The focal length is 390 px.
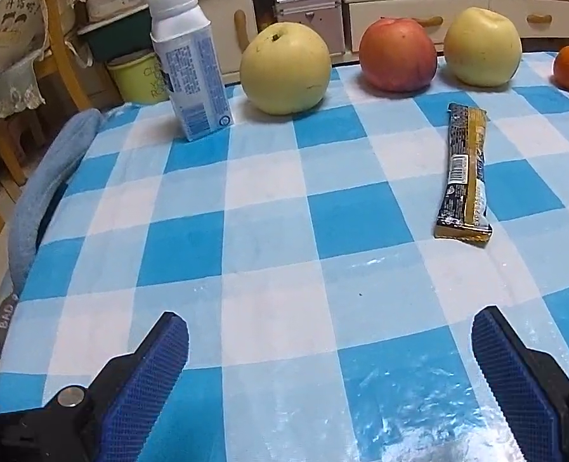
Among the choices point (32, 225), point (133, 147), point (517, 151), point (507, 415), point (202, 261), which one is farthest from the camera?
point (133, 147)

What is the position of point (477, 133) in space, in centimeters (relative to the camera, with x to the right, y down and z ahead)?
(14.0, -7.1, 25.3)

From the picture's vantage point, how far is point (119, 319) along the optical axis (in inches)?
8.19

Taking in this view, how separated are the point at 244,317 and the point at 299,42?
0.22m

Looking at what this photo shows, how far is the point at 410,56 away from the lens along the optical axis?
0.30 metres

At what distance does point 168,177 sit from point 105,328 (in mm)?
135

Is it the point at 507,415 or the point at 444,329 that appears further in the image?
the point at 444,329

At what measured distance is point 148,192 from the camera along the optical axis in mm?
289

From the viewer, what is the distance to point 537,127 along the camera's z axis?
26.8cm

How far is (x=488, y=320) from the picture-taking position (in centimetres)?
9.6

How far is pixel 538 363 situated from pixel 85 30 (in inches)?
60.03

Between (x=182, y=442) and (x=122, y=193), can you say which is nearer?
(x=182, y=442)

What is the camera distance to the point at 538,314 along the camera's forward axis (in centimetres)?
16.3

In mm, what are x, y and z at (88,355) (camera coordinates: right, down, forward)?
(-113, 71, 193)

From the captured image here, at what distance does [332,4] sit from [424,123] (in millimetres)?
1024

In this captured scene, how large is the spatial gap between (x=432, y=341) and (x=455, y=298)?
28mm

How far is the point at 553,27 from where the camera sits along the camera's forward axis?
1.16 meters

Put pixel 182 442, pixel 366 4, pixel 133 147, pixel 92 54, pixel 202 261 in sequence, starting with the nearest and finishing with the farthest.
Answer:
pixel 182 442, pixel 202 261, pixel 133 147, pixel 366 4, pixel 92 54

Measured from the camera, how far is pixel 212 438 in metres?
0.15

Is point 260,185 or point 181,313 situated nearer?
point 181,313

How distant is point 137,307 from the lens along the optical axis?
212 millimetres

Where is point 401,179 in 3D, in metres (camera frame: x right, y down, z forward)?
(0.078, -0.035, 0.251)
